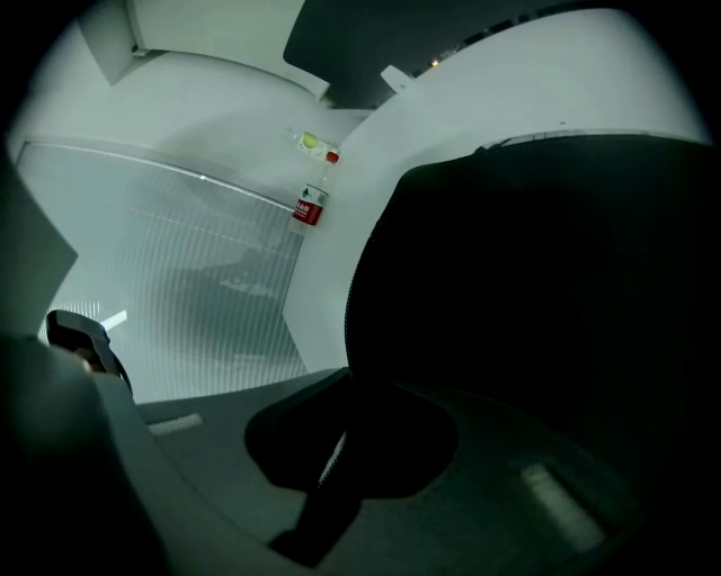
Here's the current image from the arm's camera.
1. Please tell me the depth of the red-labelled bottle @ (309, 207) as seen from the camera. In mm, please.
389
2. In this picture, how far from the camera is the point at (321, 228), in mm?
375
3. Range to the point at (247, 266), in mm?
475
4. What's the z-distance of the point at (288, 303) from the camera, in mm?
468
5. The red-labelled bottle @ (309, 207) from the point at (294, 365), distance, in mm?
563
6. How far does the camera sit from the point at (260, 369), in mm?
546
